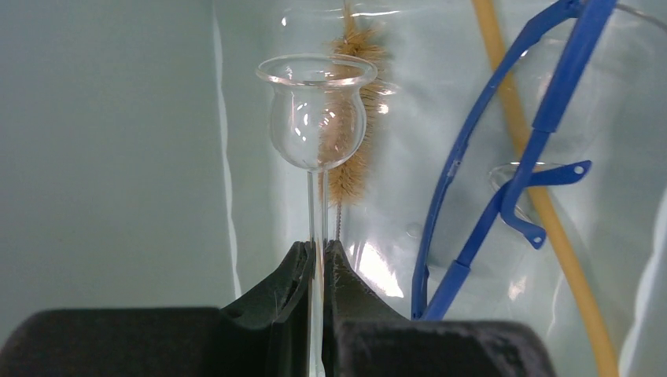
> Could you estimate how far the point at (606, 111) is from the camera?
0.144 meters
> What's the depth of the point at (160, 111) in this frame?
0.130 meters
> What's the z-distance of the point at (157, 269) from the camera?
0.137 meters
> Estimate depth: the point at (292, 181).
0.196 meters
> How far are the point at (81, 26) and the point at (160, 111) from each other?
0.038 meters
